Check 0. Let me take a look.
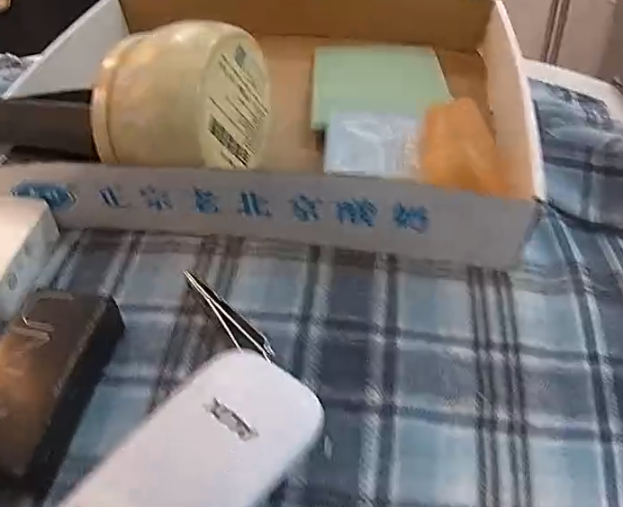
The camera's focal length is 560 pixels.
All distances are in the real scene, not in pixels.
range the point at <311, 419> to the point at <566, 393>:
8.6 centimeters
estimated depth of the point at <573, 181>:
23.5 centimeters
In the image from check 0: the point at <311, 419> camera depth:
14.6 centimeters
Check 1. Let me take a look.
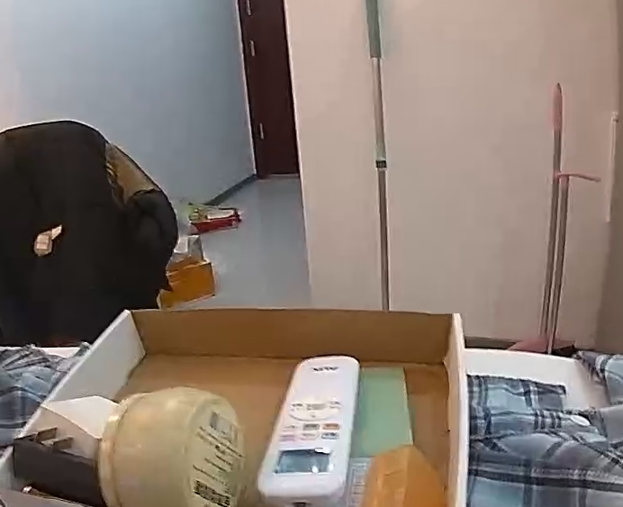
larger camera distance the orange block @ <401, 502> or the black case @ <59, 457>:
the black case
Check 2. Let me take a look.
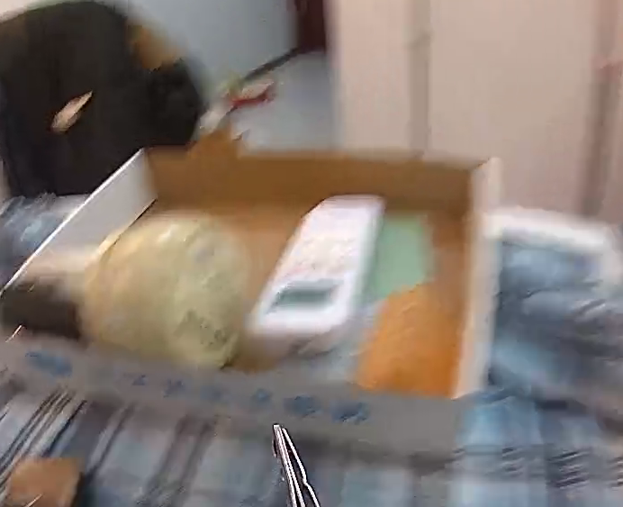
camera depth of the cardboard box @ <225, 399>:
21.3 centimeters
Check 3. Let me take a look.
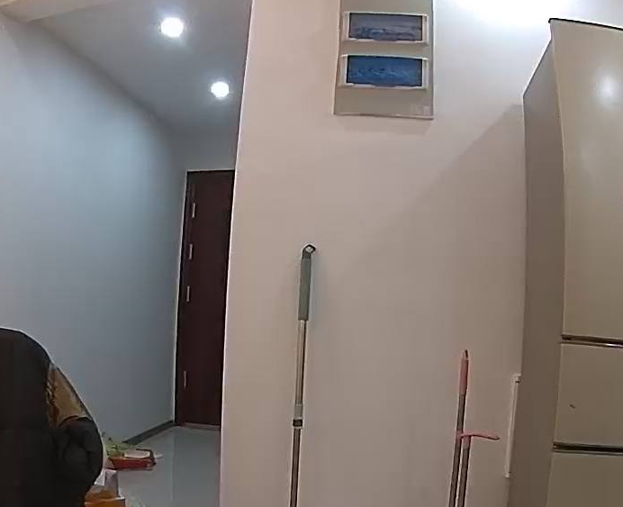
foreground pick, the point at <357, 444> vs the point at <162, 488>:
the point at <357, 444>
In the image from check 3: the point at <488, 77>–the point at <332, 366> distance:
109.3 centimeters
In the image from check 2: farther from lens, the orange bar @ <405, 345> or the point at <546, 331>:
the point at <546, 331>
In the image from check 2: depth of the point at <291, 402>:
20.3 centimeters
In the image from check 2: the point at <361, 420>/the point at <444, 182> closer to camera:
the point at <361, 420>
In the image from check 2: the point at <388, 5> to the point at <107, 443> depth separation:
124.1 centimeters
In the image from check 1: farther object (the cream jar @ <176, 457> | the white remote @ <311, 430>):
the white remote
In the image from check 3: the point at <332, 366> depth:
167.6 centimeters
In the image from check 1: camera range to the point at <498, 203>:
155.1 centimeters
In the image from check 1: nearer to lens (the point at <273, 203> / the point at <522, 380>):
the point at <522, 380>
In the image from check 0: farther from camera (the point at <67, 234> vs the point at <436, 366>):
the point at <67, 234>
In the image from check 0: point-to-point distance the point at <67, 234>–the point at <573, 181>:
22.4 centimeters
